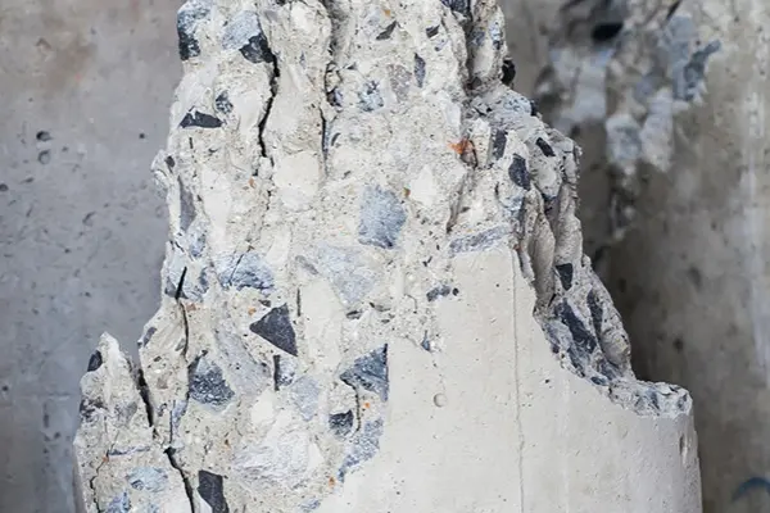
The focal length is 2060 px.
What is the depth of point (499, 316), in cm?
62.7
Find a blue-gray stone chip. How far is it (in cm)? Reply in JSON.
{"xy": [380, 218], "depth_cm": 63.5}
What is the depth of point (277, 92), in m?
0.65
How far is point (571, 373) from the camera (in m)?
0.64
